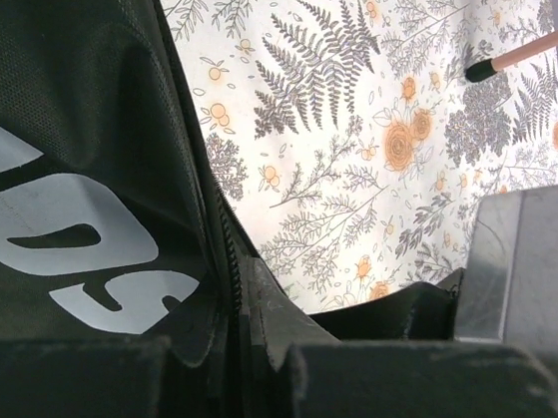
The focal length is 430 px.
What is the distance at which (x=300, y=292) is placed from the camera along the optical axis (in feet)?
1.120

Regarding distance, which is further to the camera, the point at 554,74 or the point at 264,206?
the point at 554,74

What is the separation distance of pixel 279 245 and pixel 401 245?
0.151m

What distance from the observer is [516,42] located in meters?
0.537

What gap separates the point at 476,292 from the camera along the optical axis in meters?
0.087

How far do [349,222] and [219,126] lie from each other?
0.485ft

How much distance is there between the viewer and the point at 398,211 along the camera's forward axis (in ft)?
1.357

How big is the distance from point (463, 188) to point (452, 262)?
8.2cm

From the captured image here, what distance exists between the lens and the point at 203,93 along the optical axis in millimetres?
276

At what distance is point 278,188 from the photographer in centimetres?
32.0

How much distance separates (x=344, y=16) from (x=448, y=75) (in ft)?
0.511

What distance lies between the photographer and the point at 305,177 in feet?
1.105

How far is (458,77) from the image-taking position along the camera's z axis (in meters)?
0.462

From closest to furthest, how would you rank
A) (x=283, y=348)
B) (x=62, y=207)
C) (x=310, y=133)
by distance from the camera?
(x=283, y=348), (x=62, y=207), (x=310, y=133)

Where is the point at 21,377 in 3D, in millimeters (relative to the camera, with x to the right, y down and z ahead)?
(-19, 13, 31)

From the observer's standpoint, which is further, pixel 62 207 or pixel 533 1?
pixel 533 1

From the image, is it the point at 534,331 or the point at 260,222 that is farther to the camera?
the point at 260,222

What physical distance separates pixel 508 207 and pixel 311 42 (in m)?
0.273

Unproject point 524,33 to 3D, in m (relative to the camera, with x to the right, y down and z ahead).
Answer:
(0.300, -0.216, 0.548)

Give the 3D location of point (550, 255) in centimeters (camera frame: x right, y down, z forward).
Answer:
(4.9, 0.9, 8.1)

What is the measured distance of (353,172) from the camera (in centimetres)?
37.1

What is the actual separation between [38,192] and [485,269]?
8.06 inches

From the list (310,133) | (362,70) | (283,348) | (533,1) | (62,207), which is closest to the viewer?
(283,348)
